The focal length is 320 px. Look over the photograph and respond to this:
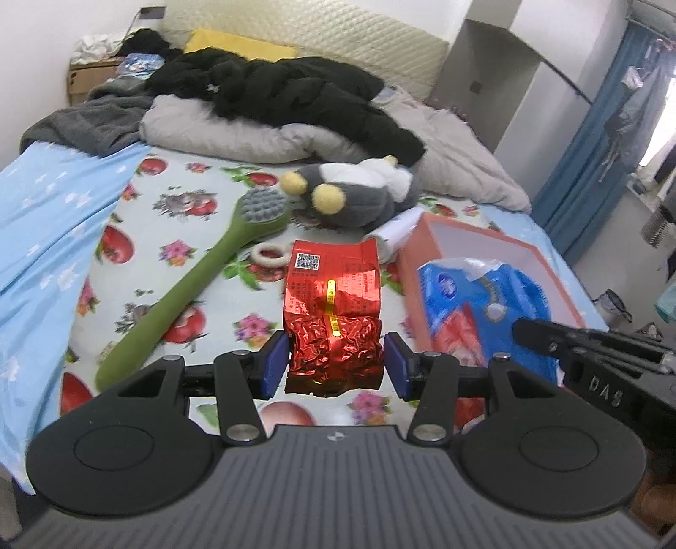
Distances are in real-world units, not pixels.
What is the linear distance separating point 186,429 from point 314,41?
2074mm

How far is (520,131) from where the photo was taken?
178.2 cm

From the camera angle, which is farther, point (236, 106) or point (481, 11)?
point (481, 11)

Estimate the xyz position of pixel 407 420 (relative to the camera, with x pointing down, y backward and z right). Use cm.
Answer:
(19.8, -36.2, 9.0)

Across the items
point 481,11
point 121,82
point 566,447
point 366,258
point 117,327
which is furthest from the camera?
point 481,11

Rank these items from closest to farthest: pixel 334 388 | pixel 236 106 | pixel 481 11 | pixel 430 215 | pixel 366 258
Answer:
pixel 334 388
pixel 366 258
pixel 430 215
pixel 236 106
pixel 481 11

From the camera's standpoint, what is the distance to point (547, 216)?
222.7cm

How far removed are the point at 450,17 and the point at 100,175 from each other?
7.412 ft

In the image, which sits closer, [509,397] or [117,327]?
[509,397]

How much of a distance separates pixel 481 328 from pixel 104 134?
2.769 feet

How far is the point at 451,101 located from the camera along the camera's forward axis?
78.92 inches

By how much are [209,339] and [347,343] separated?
28.2cm

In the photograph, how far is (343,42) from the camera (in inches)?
63.11

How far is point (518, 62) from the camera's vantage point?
5.135ft

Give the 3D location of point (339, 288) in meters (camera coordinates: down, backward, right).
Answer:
(0.012, -0.174, 0.002)

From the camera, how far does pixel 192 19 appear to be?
1.286 meters

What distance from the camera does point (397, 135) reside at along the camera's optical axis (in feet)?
2.376

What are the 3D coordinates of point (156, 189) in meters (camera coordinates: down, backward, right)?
(-0.147, -0.531, -0.350)

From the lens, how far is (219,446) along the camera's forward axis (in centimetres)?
5.4

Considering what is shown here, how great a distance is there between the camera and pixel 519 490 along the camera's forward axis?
37mm

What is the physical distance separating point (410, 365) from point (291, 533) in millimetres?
76

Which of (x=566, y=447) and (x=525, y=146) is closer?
(x=566, y=447)

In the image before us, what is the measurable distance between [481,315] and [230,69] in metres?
0.790
